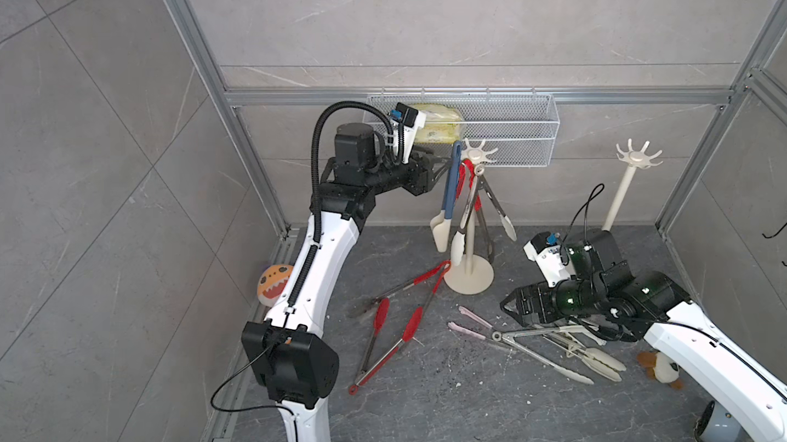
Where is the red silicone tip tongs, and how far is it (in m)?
(413, 324), 0.947 m
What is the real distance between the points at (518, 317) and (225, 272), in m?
0.75
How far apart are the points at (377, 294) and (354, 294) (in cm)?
6.4
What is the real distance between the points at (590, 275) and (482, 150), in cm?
36.5
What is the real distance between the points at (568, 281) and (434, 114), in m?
0.48
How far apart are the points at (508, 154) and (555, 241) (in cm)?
40.0
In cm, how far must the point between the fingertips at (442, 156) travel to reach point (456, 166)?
3.7
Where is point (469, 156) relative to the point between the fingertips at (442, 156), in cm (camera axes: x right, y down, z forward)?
5.4, -0.6, 2.1
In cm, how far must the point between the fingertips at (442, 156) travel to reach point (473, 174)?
7.0
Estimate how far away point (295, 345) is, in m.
0.48
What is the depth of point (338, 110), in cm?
59.6
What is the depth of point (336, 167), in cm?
62.0
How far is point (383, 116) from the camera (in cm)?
64.8
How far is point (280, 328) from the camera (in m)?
0.50
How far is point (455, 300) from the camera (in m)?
1.06
